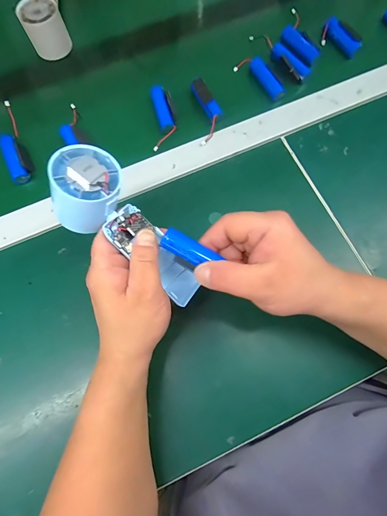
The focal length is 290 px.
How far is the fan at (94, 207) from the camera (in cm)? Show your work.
Edge pixels: (70, 144), (183, 307)
True span ≈ 16.8 cm
Span in the image = √((183 − 70)² + (307 − 144)²) = 198 px
Depth = focal length × true span ÷ span in the image = 290 × 16.8 ÷ 198 = 24.6 cm
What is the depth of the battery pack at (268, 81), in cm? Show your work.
Edge pixels: (251, 59), (280, 97)
True span ≈ 6.5 cm
Span in the image = √((280 − 251)² + (97 − 59)²) = 48 px
Depth = focal length × true span ÷ span in the image = 290 × 6.5 ÷ 48 = 39.3 cm
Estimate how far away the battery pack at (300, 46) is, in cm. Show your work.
Edge pixels: (283, 30), (315, 59)
True span ≈ 6.3 cm
Span in the image = √((315 − 283)² + (59 − 30)²) = 43 px
Depth = focal length × true span ÷ span in the image = 290 × 6.3 ÷ 43 = 42.5 cm
